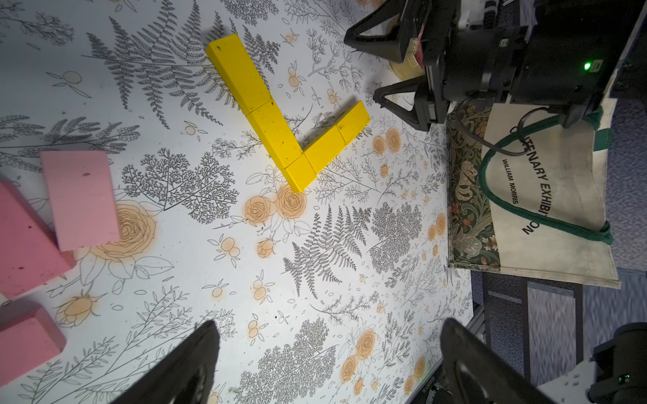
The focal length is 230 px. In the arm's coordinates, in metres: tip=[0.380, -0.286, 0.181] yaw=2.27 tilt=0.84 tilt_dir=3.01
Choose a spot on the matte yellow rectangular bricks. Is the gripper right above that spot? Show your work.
Matte yellow rectangular bricks: at (280, 133)
Going straight down, the gripper lands at: (221, 265)
Error right in the image ≈ 0.049 m
Error up in the image ≈ 0.123 m
Image right, in the arm's axes = (cos(yaw), sin(yaw)) = (cos(2.27), sin(2.27)) = (-0.644, 0.765)
Image up, in the arm's axes = (-sin(yaw), cos(yaw)) = (-0.765, -0.644)
Move = error right × image right + error up × image up = 0.049 × (-0.644, 0.765) + 0.123 × (-0.765, -0.644) = (-0.126, -0.042) m
New position = tip + move = (0.380, -0.286) + (-0.126, -0.042) = (0.254, -0.328) m
Length of the move = √((-0.126)² + (-0.042)²) = 0.133 m
Lined up (within 0.02 m)? 0.133 ≥ 0.02, so no
